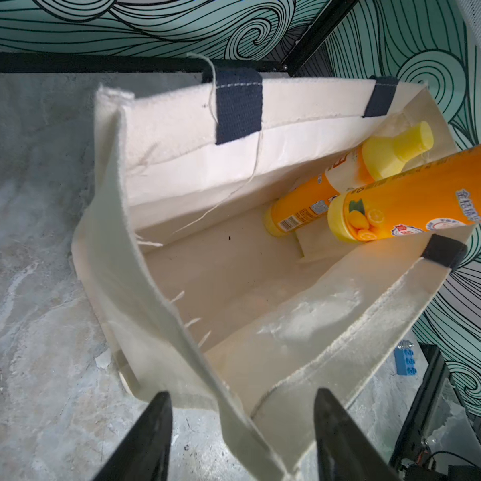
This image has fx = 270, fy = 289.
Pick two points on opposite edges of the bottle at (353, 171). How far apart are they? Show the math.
Physical size ≈ 23.9 cm
Edge pixels: (263, 222), (430, 129)
Size in the image = √((430 − 263)² + (222 − 129)²) = 191 px
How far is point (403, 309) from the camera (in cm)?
19.3
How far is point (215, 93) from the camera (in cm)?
12.7
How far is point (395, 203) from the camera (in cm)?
22.9
